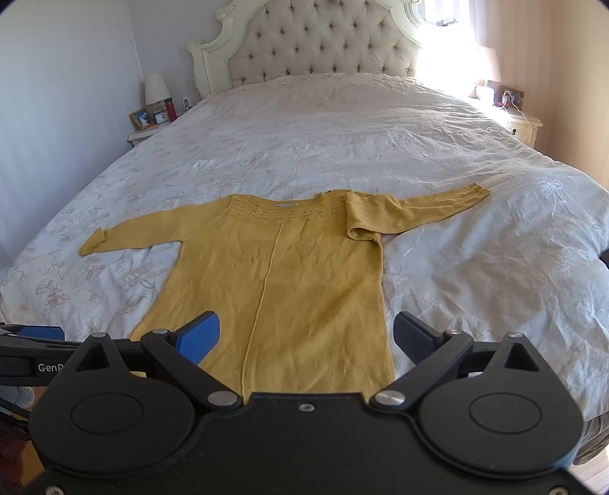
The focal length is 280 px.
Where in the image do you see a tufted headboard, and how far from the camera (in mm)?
[324, 41], 1426 mm

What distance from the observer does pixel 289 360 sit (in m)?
0.34

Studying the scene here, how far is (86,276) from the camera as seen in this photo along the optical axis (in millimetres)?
502

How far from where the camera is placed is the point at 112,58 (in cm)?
132.9

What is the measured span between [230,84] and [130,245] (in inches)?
63.77

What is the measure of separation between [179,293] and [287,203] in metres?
0.30

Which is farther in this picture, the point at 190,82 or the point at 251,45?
the point at 190,82

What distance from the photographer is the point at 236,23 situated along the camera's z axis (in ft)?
4.55

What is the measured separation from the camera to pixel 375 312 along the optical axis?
381 millimetres

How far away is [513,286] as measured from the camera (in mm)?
338

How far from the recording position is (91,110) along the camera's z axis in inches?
51.32

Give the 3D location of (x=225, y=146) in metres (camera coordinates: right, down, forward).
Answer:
(-0.308, -0.385, 0.969)

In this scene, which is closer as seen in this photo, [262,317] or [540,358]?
[540,358]

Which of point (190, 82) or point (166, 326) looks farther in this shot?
point (190, 82)

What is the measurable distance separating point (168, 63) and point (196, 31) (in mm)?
350

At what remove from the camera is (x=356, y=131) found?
953 mm

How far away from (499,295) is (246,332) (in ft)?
1.23

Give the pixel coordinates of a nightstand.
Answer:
[146, 133]

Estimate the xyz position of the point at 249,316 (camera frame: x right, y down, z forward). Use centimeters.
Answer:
(-8.8, 9.8, 40.7)
